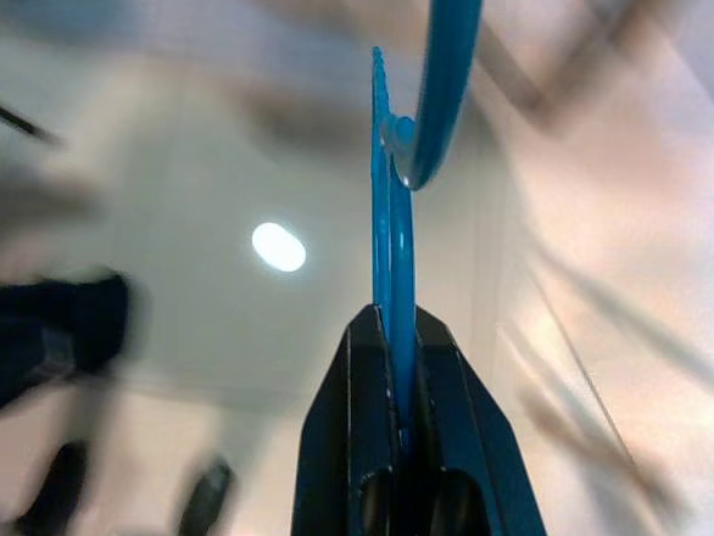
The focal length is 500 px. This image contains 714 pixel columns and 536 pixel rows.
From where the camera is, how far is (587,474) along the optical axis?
80.5 cm

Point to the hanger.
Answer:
(394, 200)

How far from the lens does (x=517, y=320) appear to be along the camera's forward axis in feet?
2.729

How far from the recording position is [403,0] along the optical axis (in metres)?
0.908

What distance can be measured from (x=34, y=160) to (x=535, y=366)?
916mm

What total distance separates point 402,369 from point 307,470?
21 millimetres

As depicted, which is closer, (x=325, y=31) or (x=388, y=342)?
(x=388, y=342)

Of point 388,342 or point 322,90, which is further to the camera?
point 322,90

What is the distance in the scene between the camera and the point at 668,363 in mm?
859

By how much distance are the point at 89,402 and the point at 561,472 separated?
76.4cm

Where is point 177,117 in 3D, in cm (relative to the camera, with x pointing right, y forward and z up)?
(-31.6, 84.5, 26.5)

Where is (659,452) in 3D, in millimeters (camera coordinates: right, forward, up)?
(503, 826, -307)

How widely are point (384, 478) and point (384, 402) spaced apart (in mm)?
11

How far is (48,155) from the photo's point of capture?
2.698 ft

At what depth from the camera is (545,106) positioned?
87.6 centimetres

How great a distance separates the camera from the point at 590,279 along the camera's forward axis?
848 millimetres

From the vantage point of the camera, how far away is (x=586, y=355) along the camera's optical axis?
84.2 cm
